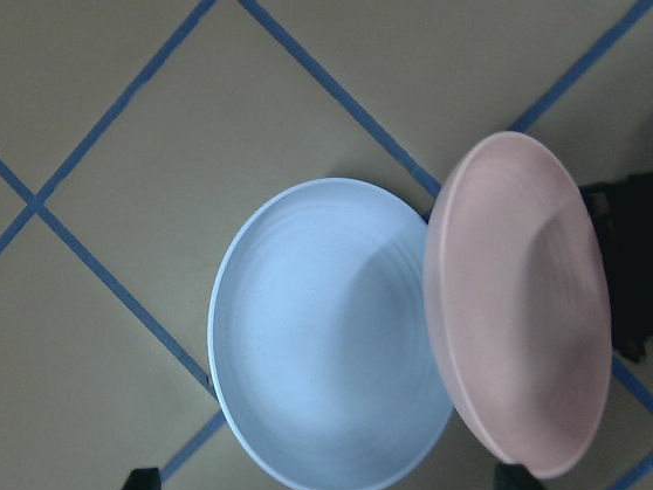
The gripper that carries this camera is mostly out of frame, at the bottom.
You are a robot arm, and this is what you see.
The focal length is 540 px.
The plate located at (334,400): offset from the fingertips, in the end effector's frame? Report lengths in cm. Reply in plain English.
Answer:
Go 2.4 cm to the right, 5.4 cm down and 23.0 cm forward.
